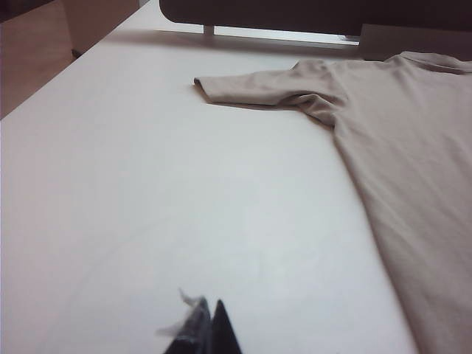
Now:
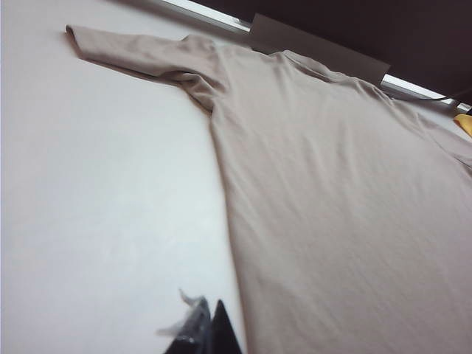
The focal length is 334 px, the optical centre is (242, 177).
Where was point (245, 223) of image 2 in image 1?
[395, 235]
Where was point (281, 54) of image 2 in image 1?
[398, 57]
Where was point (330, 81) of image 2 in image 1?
[464, 72]
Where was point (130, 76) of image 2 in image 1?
[251, 109]
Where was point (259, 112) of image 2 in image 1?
[386, 118]
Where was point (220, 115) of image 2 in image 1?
[344, 128]
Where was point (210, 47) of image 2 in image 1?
[321, 67]
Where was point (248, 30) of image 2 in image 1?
[357, 43]
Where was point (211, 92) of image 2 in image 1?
[330, 108]
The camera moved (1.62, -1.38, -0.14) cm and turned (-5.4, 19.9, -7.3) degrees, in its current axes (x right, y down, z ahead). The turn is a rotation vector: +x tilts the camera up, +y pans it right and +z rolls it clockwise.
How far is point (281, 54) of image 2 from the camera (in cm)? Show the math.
Match in image 1: (398, 57)
Lens distortion: small
With the camera's turn undone = (398, 57) rotated by (5.4, -19.9, 7.3) degrees = (290, 47)
Parallax in x = 290 − 281 = 9 px, too small to triangulate
Depth ≈ 67.3 cm
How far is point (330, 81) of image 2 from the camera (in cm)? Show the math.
Match in image 1: (464, 72)
Lens distortion: small
With the camera's turn undone = (464, 72) rotated by (5.4, -19.9, 7.3) degrees = (339, 74)
Parallax in x = 339 − 330 = 9 px, too small to triangulate
Depth ≈ 70.1 cm
